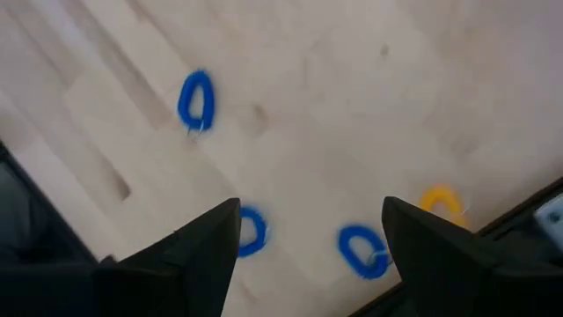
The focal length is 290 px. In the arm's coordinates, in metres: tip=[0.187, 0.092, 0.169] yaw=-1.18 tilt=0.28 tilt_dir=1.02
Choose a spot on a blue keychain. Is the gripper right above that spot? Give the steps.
Blue keychain: pixel (198, 79)
Going straight down, the gripper lands at: (323, 154)
Gap right in the image ~ -0.127 m
Gap up in the image ~ 0.075 m
Image right, in the arm's axes = (cos(yaw), sin(yaw)) = (cos(-1.18), sin(-1.18)) = (0.381, -0.925)
Image up, in the arm's axes = (-sin(yaw), cos(yaw)) = (0.925, 0.381)
Move = gap right * image right + gap up * image up = -0.127 * (0.381, -0.925) + 0.075 * (0.925, 0.381) = (0.021, 0.146) m
Goal = tip + move = (0.187, 0.092) + (0.021, 0.146) = (0.208, 0.238) m
Distance to move = sqrt(0.021**2 + 0.146**2) = 0.148 m
Lined up (within 0.02 m)? 0.148 >= 0.02, so no
